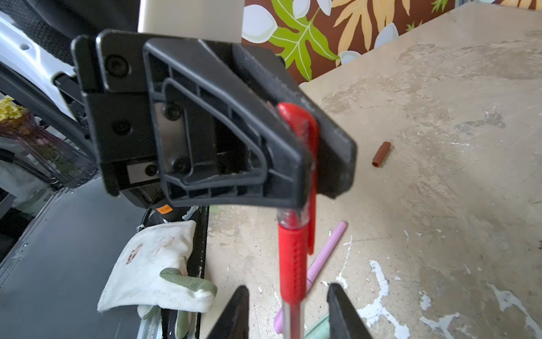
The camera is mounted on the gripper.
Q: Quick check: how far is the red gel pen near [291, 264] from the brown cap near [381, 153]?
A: Straight-line distance, the red gel pen near [291, 264] to the brown cap near [381, 153]: 30.8 cm.
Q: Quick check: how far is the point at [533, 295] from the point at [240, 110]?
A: Straight-line distance, the point at [533, 295] to the point at [240, 110]: 28.0 cm.
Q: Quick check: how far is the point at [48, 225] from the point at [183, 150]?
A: Straight-line distance, the point at [48, 225] to the point at [183, 150]: 79.9 cm.
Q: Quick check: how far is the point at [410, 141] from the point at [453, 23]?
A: Straight-line distance, the point at [410, 141] to the point at [453, 23]: 36.5 cm.
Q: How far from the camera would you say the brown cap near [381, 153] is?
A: The brown cap near [381, 153] lies at roughly 33.2 cm from the camera.
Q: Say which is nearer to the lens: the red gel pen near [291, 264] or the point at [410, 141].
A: Of the red gel pen near [291, 264] and the point at [410, 141], the one in front from the camera's view is the red gel pen near [291, 264].
